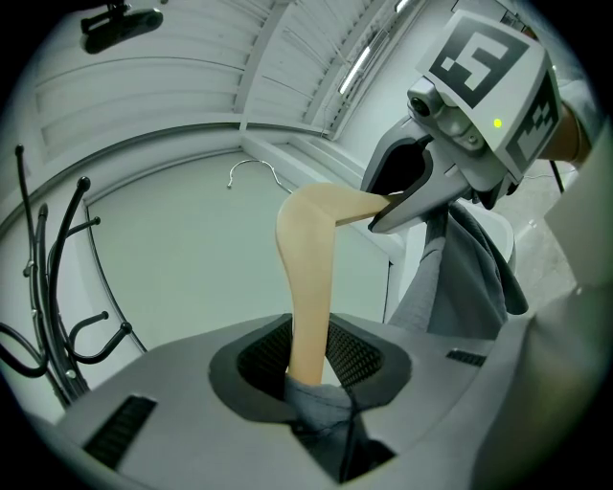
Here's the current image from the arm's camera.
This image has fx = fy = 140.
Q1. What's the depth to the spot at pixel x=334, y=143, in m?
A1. Roughly 3.502 metres

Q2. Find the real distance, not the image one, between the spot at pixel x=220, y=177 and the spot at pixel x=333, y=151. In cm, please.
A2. Roughly 251.3 centimetres

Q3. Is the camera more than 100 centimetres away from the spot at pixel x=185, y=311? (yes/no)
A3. No

